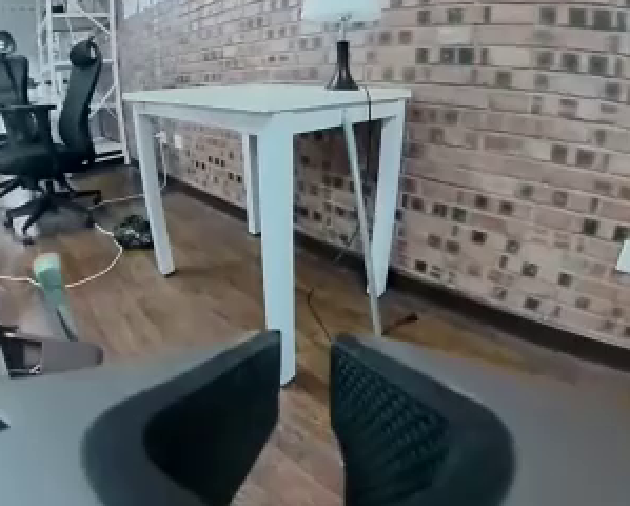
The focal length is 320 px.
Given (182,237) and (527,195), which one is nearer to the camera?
(527,195)

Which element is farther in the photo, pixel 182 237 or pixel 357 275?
pixel 182 237

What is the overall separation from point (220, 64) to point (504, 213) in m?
1.397

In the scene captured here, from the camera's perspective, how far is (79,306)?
3.476ft

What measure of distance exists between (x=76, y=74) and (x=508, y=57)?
2145 millimetres

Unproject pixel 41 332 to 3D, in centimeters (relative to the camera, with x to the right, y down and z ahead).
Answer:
(-92.5, 32.5, 92.2)

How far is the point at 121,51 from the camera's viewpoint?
2.018 metres

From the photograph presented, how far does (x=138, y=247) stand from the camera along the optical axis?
1412mm

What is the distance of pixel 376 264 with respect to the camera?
1.120 metres

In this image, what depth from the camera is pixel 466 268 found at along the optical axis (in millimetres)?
990

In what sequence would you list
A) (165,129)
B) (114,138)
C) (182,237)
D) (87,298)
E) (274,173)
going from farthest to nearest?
(114,138), (165,129), (182,237), (87,298), (274,173)

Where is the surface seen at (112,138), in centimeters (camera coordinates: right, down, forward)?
(-192.8, -98.9, 255.1)

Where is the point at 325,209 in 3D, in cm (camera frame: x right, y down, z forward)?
(4.3, -17.3, 127.9)

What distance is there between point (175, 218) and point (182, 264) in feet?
1.549

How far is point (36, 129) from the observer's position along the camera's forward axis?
1504 mm

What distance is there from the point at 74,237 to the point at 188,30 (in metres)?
1.280

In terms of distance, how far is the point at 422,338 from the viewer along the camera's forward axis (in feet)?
3.281

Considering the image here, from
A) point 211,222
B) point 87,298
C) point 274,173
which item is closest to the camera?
point 274,173

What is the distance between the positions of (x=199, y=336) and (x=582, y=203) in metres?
1.182

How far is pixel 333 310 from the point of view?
1131mm

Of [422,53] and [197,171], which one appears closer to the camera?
[422,53]

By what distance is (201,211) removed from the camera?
69.91 inches

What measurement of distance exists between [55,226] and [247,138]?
1.252 metres
